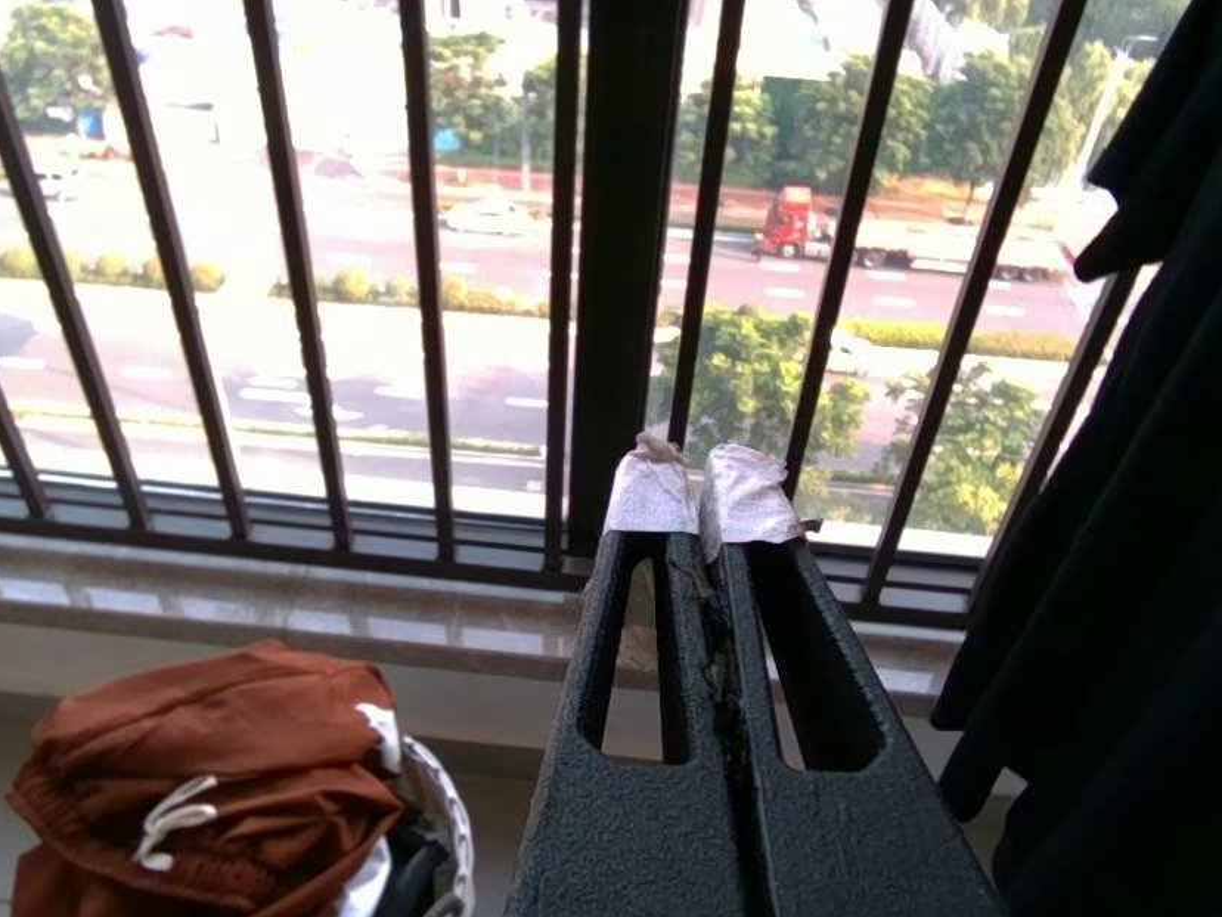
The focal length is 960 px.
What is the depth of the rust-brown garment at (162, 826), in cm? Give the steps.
Real size ≈ 27.1 cm
Opposite edges: (31, 826), (391, 826)
Size in pixels = 391 - 31 = 360 px
Depth = focal length · real size / size in pixels = 960 · 27.1 / 360 = 72.3 cm
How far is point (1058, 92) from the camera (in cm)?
77.4
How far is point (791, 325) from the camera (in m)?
0.949
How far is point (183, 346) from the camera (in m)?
0.948
